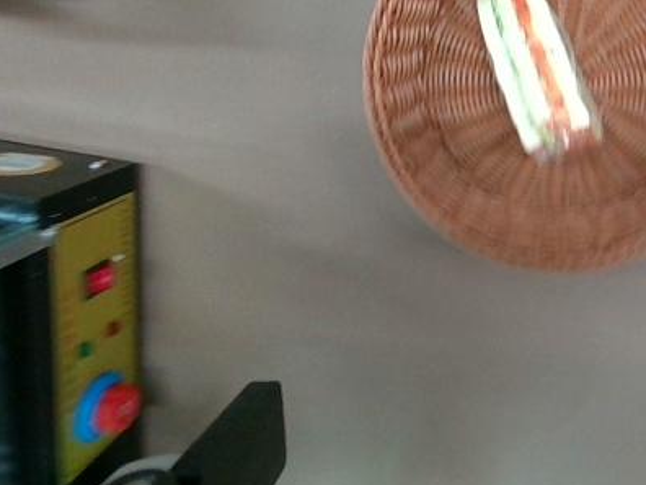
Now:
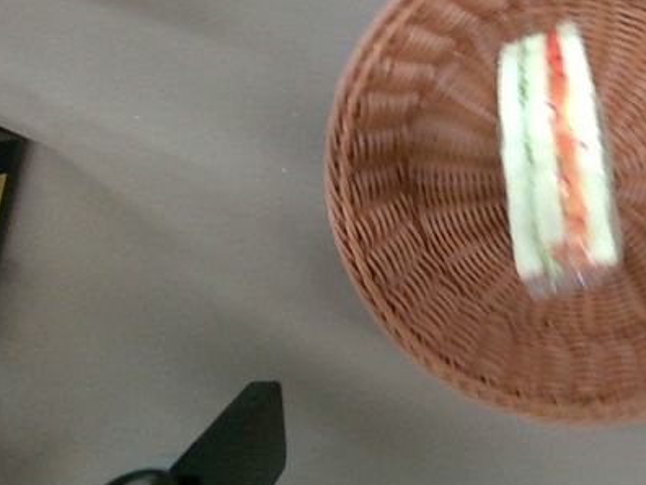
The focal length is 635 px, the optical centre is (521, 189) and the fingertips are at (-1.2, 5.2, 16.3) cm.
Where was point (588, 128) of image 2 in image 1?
[552, 37]
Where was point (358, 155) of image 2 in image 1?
[390, 106]
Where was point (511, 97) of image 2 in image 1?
[491, 30]
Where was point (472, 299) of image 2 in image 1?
[502, 196]
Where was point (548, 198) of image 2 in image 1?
[534, 92]
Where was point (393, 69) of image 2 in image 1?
[400, 34]
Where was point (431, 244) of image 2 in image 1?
[460, 162]
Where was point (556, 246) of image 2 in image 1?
[547, 123]
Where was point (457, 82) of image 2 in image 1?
[448, 33]
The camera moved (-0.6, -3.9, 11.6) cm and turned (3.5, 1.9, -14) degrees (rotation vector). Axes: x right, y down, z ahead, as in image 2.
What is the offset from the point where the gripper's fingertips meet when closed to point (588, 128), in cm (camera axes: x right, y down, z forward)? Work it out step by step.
Match in image 1: (552, 37)
Lens distortion: small
With the camera's turn undone = (552, 37) rotated by (-3.5, -1.9, 14) degrees = (562, 87)
Parallax in y = 87 - 128 = -41 px
Pixels from centre = 87 - 189 = -102 px
Depth = (focal length * move down - pixels from centre * move ahead) / parallax = (635 * (-3.9) - (-102) * 11.6) / (-41) = (-2476.5 - (-1183.2)) / (-41) = -1293.3 / (-41) = 31.5 cm
Right of the camera = (x - centre x) * depth / focal length = (588 - 521) * 31.5 / 635 = 3.3 cm
Down from the camera = (y - centre y) * depth / focal length = (128 - 189) * 31.5 / 635 = -3.0 cm
From the fingertips = (right, down, depth) - fingertips = (3.3, -3.0, 31.5) - (-1.2, 5.2, 16.3) = (4.5, -8.2, 15.2) cm
Is that point where the fingertips would close? no
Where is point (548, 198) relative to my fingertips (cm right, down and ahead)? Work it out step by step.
Match in image 1: (534, 92)
Lens distortion: small
With the camera's turn undone = (534, 92) rotated by (-3.5, -1.9, 14) degrees = (531, 134)
Parallax in y = 134 - 198 = -64 px
Pixels from centre = 134 - 189 = -55 px
Depth = (focal length * move down - pixels from centre * move ahead) / parallax = (635 * (-3.9) - (-55) * 11.6) / (-64) = (-2476.5 - (-638)) / (-64) = -1838.5 / (-64) = 28.7 cm
Right of the camera = (x - centre x) * depth / focal length = (548 - 521) * 28.7 / 635 = 1.2 cm
Down from the camera = (y - centre y) * depth / focal length = (198 - 189) * 28.7 / 635 = 0.4 cm
From the fingertips = (right, down, depth) - fingertips = (1.2, 0.4, 28.7) - (-1.2, 5.2, 16.3) = (2.4, -4.8, 12.4) cm
Is that point where the fingertips would close? no
